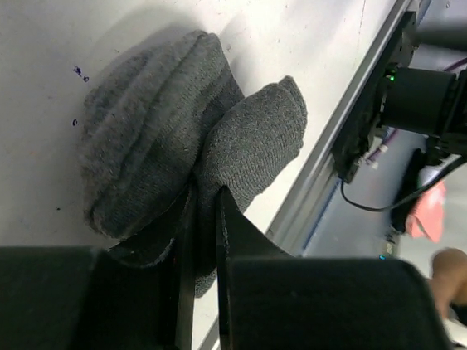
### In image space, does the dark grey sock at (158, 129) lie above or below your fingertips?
above

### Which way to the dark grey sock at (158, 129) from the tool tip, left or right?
left

